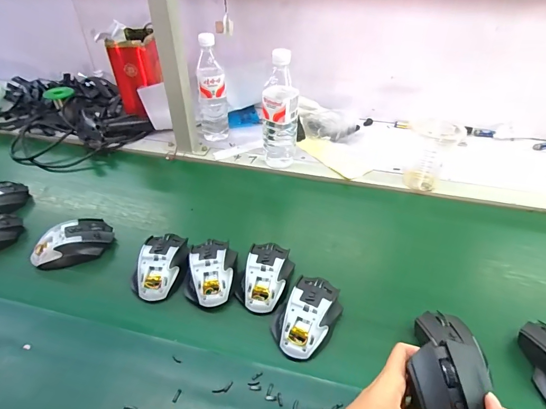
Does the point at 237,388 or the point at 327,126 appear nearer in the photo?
the point at 237,388

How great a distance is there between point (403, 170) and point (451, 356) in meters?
0.481

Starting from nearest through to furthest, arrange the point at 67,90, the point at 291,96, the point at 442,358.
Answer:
the point at 442,358
the point at 291,96
the point at 67,90

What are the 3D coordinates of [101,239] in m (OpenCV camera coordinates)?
(-0.277, 0.057, 0.552)

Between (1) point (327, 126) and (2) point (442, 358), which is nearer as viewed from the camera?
(2) point (442, 358)

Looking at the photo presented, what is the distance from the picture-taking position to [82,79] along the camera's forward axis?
96.1 centimetres

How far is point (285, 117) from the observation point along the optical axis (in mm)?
653

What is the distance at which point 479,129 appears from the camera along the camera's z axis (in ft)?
2.827

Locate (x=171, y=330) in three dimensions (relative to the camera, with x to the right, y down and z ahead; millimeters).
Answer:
(-135, 168, 456)

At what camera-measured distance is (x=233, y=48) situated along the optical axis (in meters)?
0.852

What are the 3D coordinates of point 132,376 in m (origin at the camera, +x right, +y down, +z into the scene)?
(-0.163, 0.199, 0.396)

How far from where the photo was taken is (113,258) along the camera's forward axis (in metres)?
0.552

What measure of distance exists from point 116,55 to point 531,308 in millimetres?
903

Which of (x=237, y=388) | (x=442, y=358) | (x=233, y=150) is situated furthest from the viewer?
(x=233, y=150)

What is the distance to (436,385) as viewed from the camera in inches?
11.23

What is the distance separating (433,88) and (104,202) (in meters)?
0.789

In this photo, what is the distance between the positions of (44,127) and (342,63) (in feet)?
2.431

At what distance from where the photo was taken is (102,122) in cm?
79.7

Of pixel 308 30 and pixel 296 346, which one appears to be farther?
pixel 308 30

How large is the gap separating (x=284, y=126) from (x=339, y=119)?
187mm

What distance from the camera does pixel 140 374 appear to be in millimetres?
396

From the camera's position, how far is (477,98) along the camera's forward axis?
0.831 metres

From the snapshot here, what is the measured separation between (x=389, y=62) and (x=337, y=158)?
0.287 m
